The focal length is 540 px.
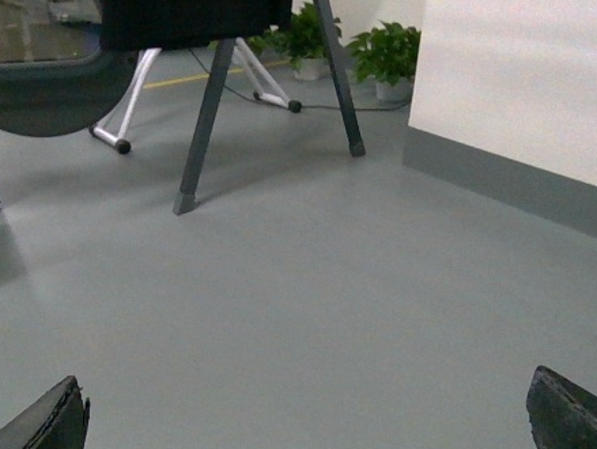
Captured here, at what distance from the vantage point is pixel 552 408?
0.305ft

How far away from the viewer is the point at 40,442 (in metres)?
0.075

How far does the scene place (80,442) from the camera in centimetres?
9.3

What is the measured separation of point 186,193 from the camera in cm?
137.4

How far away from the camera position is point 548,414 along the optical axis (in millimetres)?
94
